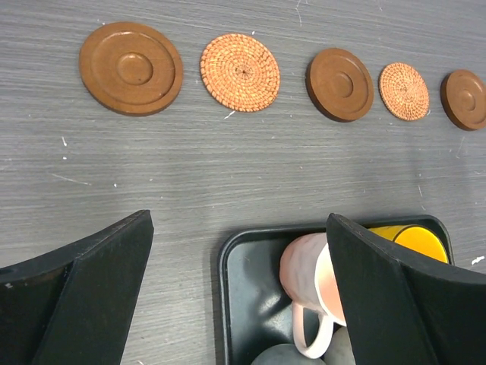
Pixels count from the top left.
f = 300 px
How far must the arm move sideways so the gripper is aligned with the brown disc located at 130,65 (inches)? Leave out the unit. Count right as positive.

-4.9

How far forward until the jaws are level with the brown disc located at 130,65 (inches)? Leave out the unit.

9.1

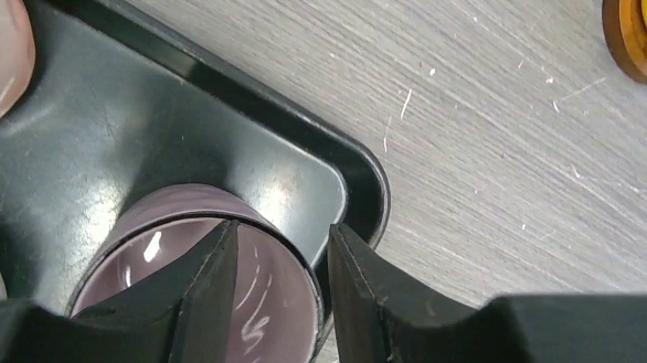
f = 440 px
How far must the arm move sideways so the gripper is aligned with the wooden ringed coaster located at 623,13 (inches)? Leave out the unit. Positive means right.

8.3

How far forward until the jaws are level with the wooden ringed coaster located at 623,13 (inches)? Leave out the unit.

6.7

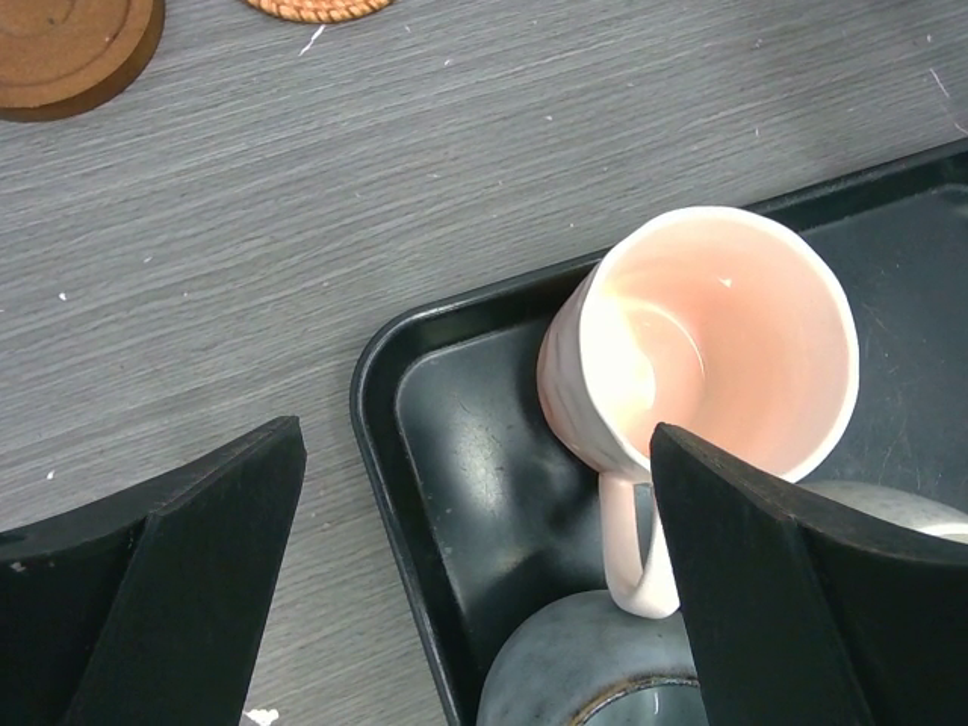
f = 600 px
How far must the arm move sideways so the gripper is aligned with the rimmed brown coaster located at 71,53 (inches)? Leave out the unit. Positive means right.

-6.8

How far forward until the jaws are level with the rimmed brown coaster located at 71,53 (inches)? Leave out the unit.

6.9

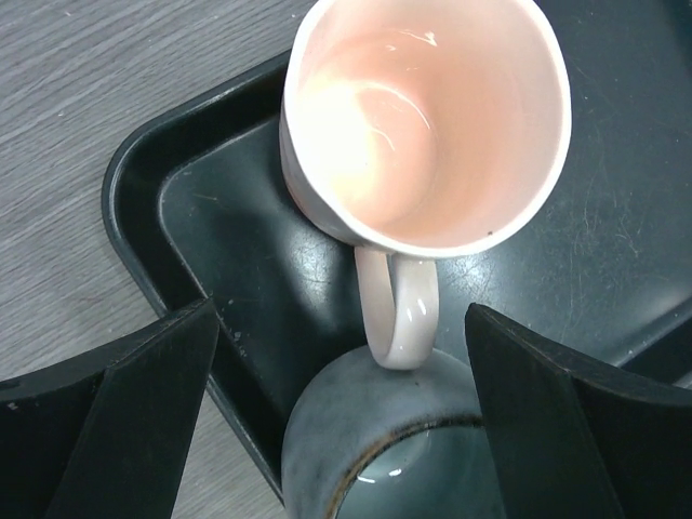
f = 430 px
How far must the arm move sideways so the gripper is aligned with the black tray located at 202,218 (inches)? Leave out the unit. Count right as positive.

-2.5

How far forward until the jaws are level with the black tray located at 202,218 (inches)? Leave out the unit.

2.2

